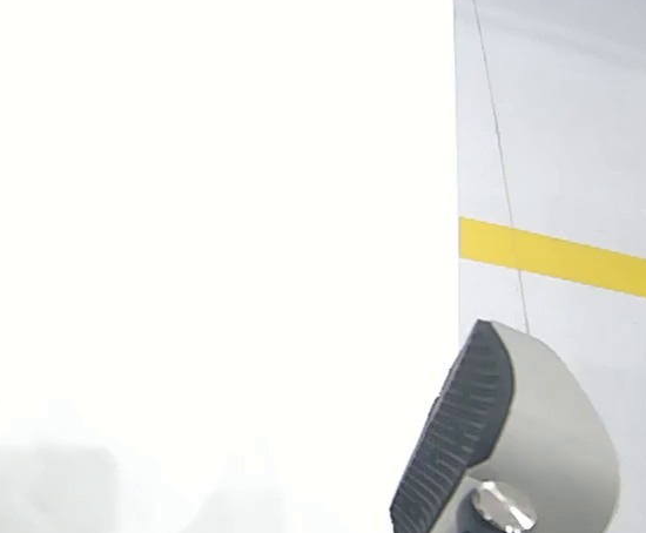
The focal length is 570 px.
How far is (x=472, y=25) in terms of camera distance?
1.490 metres

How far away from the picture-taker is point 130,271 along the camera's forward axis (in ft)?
0.803

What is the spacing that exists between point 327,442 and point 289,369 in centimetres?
3.4

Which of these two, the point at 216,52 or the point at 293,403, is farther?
the point at 216,52

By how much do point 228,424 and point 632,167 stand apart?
54.91 inches

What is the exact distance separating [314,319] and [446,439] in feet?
0.546

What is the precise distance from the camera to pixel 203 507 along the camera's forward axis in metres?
0.205

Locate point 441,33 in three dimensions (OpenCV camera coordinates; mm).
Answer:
(76, -149, 399)

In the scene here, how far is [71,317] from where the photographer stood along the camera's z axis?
0.741 ft

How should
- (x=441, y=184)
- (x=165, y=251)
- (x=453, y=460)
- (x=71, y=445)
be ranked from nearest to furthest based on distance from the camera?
(x=453, y=460), (x=71, y=445), (x=165, y=251), (x=441, y=184)

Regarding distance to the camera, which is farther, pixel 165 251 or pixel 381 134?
pixel 381 134

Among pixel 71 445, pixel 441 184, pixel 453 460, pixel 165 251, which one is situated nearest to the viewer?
pixel 453 460

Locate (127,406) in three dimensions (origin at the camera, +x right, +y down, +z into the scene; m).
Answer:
(-0.077, 0.059, 0.215)

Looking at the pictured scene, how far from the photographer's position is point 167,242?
258 mm

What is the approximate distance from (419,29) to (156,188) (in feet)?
0.726

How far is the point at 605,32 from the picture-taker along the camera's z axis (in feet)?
5.412

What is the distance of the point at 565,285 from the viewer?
1.140 meters

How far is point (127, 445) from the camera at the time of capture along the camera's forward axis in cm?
20.7

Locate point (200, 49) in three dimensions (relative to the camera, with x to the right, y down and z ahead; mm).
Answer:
(-70, -122, 327)

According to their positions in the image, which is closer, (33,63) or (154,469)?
(154,469)

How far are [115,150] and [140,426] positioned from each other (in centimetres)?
14.0

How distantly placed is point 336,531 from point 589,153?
133.4 cm

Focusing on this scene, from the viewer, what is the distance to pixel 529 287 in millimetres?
1112
